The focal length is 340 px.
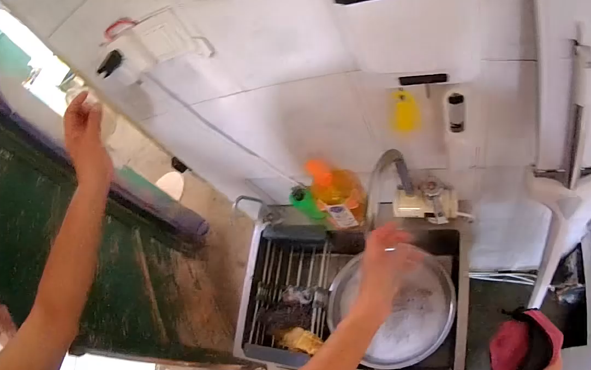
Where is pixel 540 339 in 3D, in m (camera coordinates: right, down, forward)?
(0.376, 0.236, 0.378)

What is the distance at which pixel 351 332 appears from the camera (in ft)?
1.25

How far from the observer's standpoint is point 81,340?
0.81 metres

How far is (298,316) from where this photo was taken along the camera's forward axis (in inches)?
33.62

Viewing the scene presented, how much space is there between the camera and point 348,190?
0.74 metres

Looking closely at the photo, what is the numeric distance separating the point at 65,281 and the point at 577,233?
1315 mm

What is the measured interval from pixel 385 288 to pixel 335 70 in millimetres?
312

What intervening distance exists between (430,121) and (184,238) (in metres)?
1.79

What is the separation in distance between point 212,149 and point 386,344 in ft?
2.08

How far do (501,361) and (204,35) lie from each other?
27.67 inches

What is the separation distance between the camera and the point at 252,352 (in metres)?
0.84

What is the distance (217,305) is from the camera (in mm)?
1748

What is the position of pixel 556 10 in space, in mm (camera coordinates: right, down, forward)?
(274, -199, 246)

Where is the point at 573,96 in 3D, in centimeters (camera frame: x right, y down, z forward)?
(33.0, -11.6, 29.4)

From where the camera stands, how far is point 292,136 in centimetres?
68.5

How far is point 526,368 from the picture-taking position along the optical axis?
36.9 cm

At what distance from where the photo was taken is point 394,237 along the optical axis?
0.48 m
